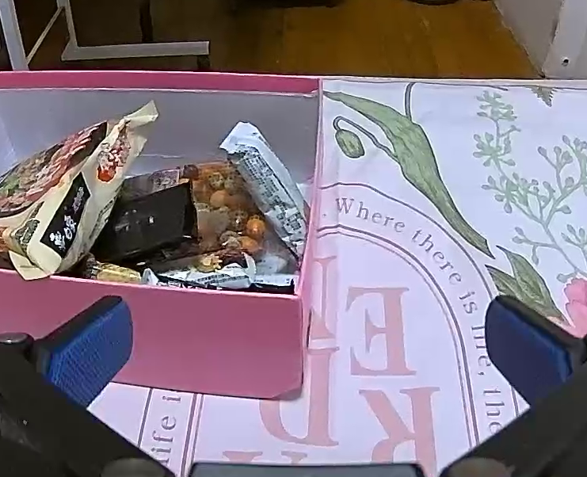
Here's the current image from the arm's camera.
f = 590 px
[request] For this image, determine the depth of the surface at x=360, y=213.
A) 0.48 m
B) 0.33 m
[reply] A)
[request] Which one's nearer, the surface at x=451, y=1 or the surface at x=539, y=34?
A) the surface at x=451, y=1
B) the surface at x=539, y=34
[reply] B)
[request] the camera and the surface at x=118, y=4 less than 0.8 m apart?
A) Yes
B) No
[reply] B)
[request] Is the surface at x=287, y=38 further away from the camera than the surface at x=352, y=389?
A) Yes
B) No
[reply] A)
